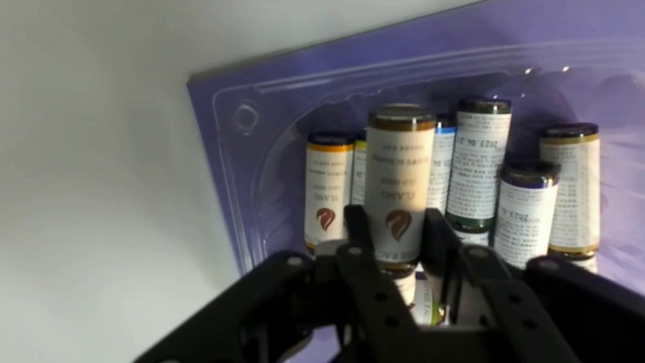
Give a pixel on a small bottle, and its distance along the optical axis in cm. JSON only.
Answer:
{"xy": [399, 174], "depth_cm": 16.2}

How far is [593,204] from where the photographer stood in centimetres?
19.7

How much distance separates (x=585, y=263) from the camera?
0.662 feet

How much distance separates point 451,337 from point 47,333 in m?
0.305

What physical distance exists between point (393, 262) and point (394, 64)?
104mm

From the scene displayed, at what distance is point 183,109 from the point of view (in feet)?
0.783

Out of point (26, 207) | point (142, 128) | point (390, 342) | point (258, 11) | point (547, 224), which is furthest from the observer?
point (26, 207)

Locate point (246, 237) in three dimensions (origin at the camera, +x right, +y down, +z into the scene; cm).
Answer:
(-4.6, 3.4, 25.1)

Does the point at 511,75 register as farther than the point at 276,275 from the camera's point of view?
Yes

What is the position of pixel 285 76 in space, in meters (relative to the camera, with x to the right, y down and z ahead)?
(-0.020, -0.057, 0.226)

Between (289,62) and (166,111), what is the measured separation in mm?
77

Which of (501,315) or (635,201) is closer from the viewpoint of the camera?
(501,315)

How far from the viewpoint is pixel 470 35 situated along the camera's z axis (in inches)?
8.20

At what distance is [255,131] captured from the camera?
235 mm

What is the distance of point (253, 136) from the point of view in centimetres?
23.6

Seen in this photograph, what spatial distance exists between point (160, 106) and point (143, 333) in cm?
15.3

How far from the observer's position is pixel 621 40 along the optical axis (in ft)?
0.653

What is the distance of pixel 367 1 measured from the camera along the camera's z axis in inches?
8.35
